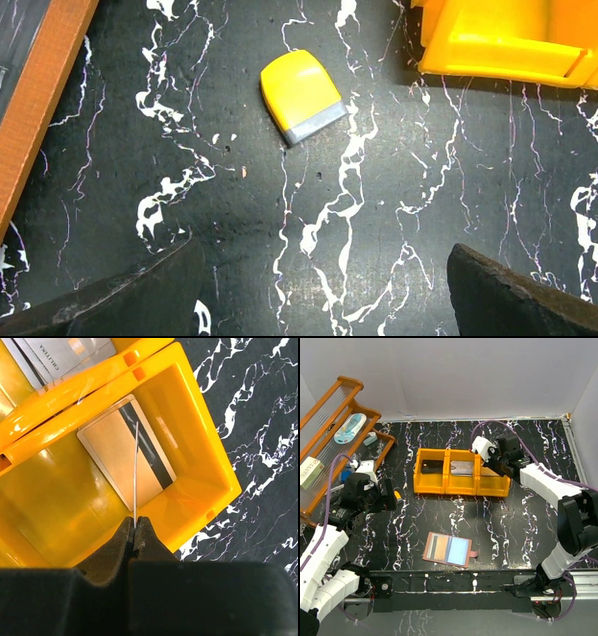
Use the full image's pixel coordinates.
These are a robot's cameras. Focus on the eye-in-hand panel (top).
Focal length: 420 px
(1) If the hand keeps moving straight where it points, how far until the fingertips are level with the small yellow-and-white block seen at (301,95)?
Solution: 13.6 cm
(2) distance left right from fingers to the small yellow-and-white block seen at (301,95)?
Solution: Left 1.5 cm
